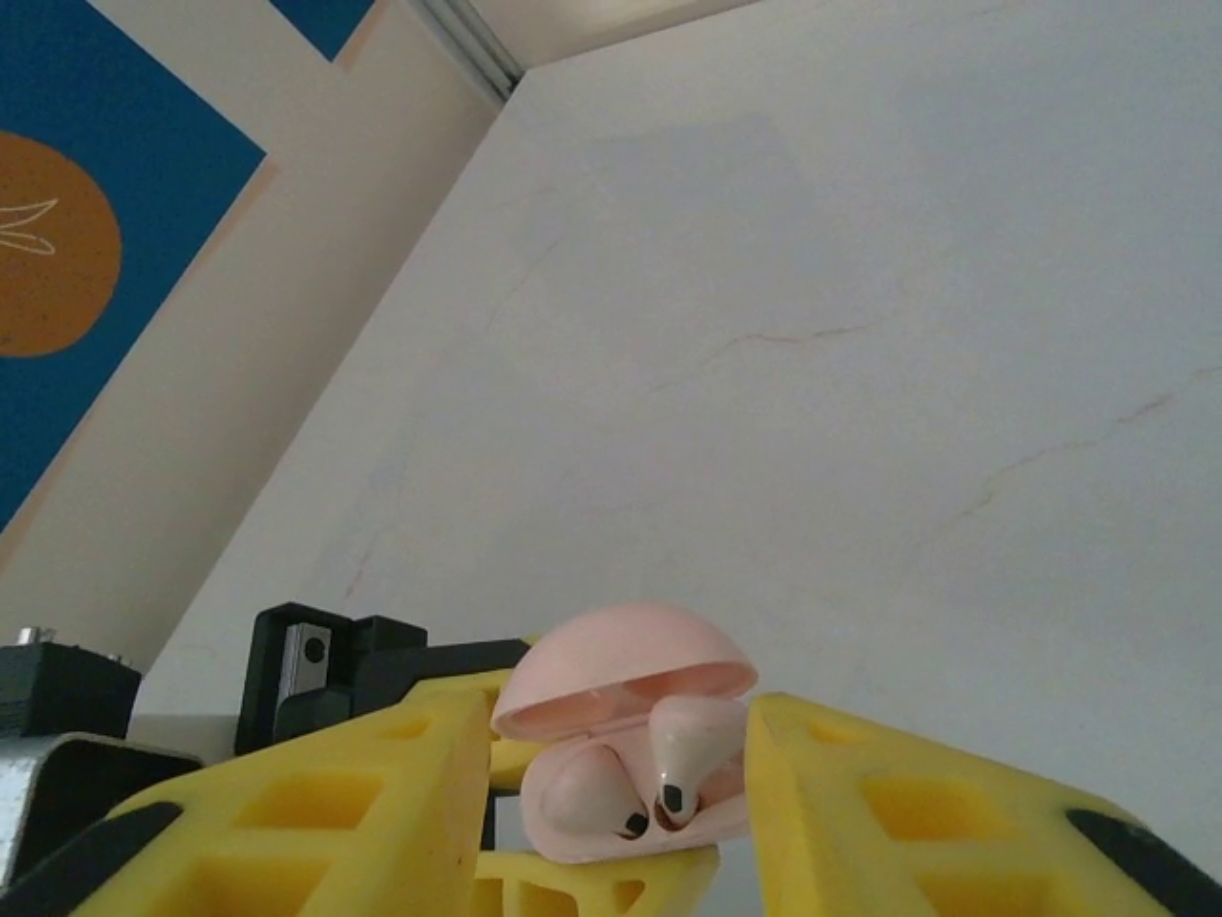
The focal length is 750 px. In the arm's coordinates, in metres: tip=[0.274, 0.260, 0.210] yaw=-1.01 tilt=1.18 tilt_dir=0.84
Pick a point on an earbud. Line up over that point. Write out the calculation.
Earbud: at (592, 797)
Going straight down, the gripper lands at: (714, 770)
Offset right in the picture ≈ -0.022 m
Offset up in the picture ≈ -0.001 m
Picture right, in the arm's axes = (cos(yaw), sin(yaw)) = (cos(-1.01), sin(-1.01)) = (0.532, -0.847)
Picture up, in the arm's axes = (-sin(yaw), cos(yaw)) = (0.847, 0.532)
Move = offset right × picture right + offset up × picture up = -0.022 × (0.532, -0.847) + (-0.001) × (0.847, 0.532) = (-0.013, 0.018) m
New position = tip + move = (0.274, 0.260) + (-0.013, 0.018) = (0.261, 0.278) m
Distance to move = √((-0.013)² + 0.018²) = 0.022 m
Lined up before the move (within 0.02 m)? 0.022 ≥ 0.02, so no
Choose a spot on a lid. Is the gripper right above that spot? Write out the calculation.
Lid: at (613, 660)
Going straight down, the gripper lands at: (714, 770)
Offset right in the picture ≈ -0.012 m
Offset up in the picture ≈ 0.017 m
Picture right, in the arm's axes = (cos(yaw), sin(yaw)) = (cos(-1.01), sin(-1.01)) = (0.532, -0.847)
Picture up, in the arm's axes = (-sin(yaw), cos(yaw)) = (0.847, 0.532)
Move = offset right × picture right + offset up × picture up = -0.012 × (0.532, -0.847) + 0.017 × (0.847, 0.532) = (0.008, 0.019) m
New position = tip + move = (0.274, 0.260) + (0.008, 0.019) = (0.282, 0.279) m
Distance to move = √(0.008² + 0.019²) = 0.021 m
Lined up (within 0.02 m)? 0.021 ≥ 0.02, so no
